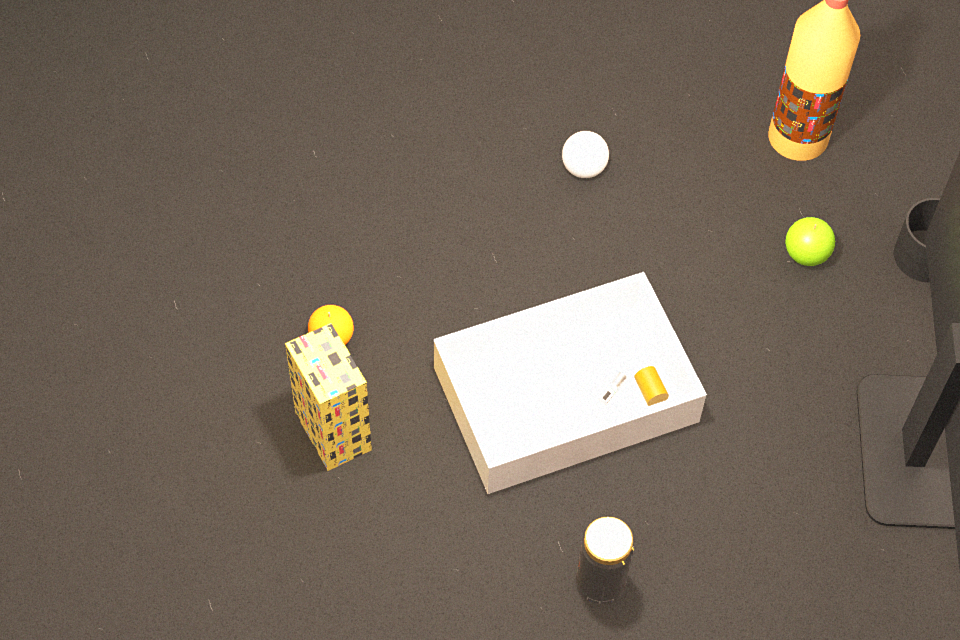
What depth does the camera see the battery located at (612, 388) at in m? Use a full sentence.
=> Along the camera's viewing axis, the battery located at (612, 388) is 2.37 m out.
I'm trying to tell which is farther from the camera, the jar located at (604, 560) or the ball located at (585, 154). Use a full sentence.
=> Between the jar located at (604, 560) and the ball located at (585, 154), the object deeper in the scene is the ball.
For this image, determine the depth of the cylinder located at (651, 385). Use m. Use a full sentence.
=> The cylinder located at (651, 385) has a depth from the camera of 2.36 m.
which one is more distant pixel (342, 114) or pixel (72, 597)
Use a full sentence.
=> When pixel (342, 114) and pixel (72, 597) are compared by camera distance, the farther is pixel (342, 114).
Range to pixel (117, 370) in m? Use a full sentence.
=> The distance from the camera to pixel (117, 370) comes out to 2.39 m.
